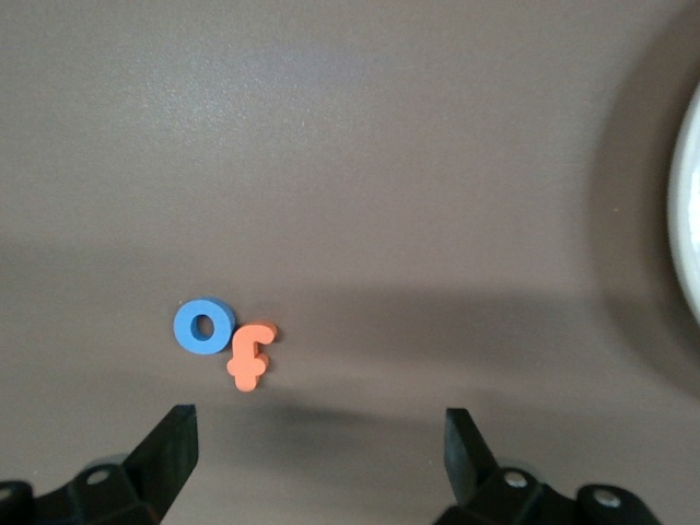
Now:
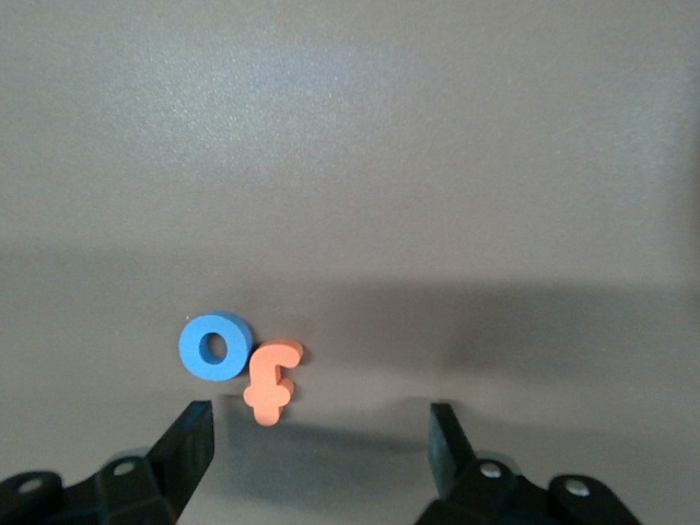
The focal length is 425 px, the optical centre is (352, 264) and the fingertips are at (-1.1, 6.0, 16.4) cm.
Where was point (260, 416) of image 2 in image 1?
[240, 383]
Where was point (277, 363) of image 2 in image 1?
[255, 340]
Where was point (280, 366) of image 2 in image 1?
[257, 343]
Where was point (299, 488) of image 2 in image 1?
[272, 446]
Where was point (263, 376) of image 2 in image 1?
[243, 351]
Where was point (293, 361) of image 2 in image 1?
[268, 339]
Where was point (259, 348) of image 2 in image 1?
[241, 328]
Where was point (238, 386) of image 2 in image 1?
[223, 359]
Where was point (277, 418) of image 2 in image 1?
[254, 385]
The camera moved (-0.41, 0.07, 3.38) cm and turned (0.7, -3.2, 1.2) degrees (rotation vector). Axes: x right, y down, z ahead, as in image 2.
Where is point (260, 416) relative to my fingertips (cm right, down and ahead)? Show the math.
Match in image 1: (240, 383)
Lens distortion: small
With the camera's turn undone = (240, 383) rotated by (-0.7, 3.2, -1.2) degrees = (267, 389)
Disparity in y = 389 - 416 = -27 px
Pixels from centre = 389 - 264 = 125 px
Depth = (focal length * move down - pixels from centre * move ahead) / disparity = (425 * 0.07 - 125 * 3.38) / (-27) = (29.75 - 422.5) / (-27) = -392.75 / (-27) = 14.5 cm
Right of the camera = (x - centre x) * depth / focal length = (260 - 352) * 14.5 / 425 = -3.1 cm
Down from the camera = (y - centre y) * depth / focal length = (416 - 264) * 14.5 / 425 = 5.2 cm
From the fingertips = (right, down, depth) - fingertips = (-3.1, 5.2, 14.5) - (-1.1, 6.0, 16.4) = (-2.0, -0.8, -1.9) cm
Would closing now pinch that exact spot? maybe
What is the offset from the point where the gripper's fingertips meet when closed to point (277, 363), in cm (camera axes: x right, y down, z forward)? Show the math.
Match in image 1: (255, 340)
Lens distortion: small
With the camera's turn undone = (255, 340) rotated by (-0.7, 3.2, -1.2) degrees = (281, 346)
Disparity in y = 346 - 363 = -17 px
Pixels from centre = 346 - 264 = 82 px
Depth = (focal length * move down - pixels from centre * move ahead) / disparity = (425 * 0.07 - 82 * 3.38) / (-17) = (29.75 - 277.16) / (-17) = -247.41 / (-17) = 14.6 cm
Right of the camera = (x - centre x) * depth / focal length = (277 - 352) * 14.6 / 425 = -2.6 cm
Down from the camera = (y - centre y) * depth / focal length = (363 - 264) * 14.6 / 425 = 3.4 cm
From the fingertips = (right, down, depth) - fingertips = (-2.6, 3.4, 14.6) - (-1.1, 6.0, 16.4) = (-1.5, -2.6, -1.8) cm
Would closing now pinch that exact spot? no
